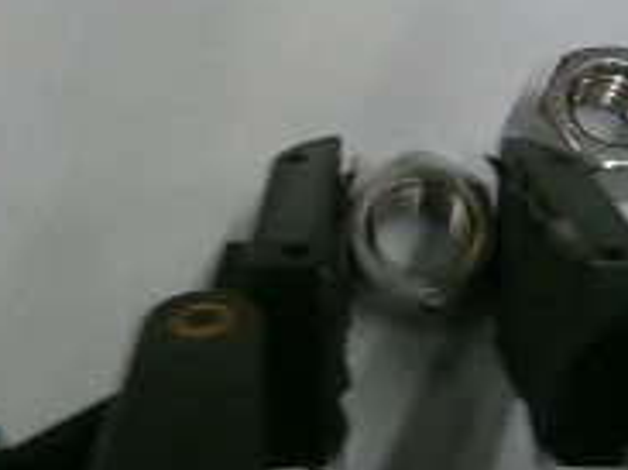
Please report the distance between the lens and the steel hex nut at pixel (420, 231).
10.2 cm
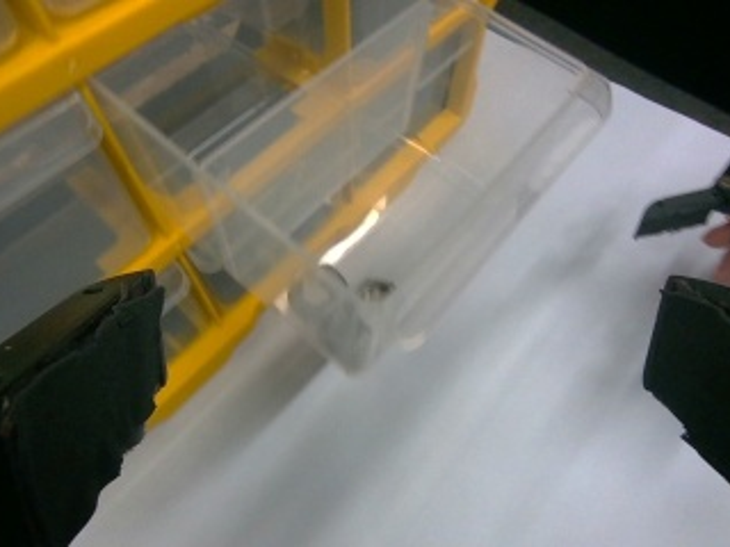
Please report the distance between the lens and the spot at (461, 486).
28.2 cm
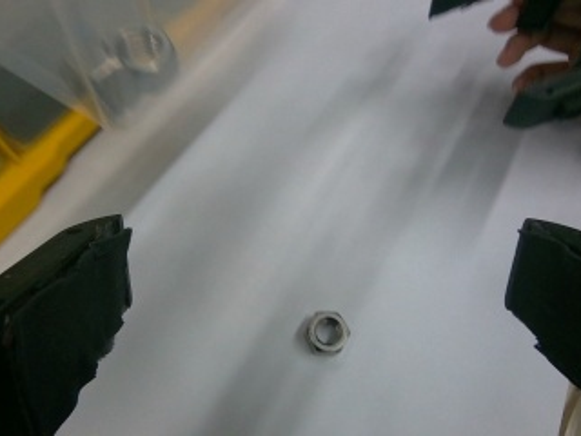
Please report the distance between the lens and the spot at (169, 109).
27.6 cm
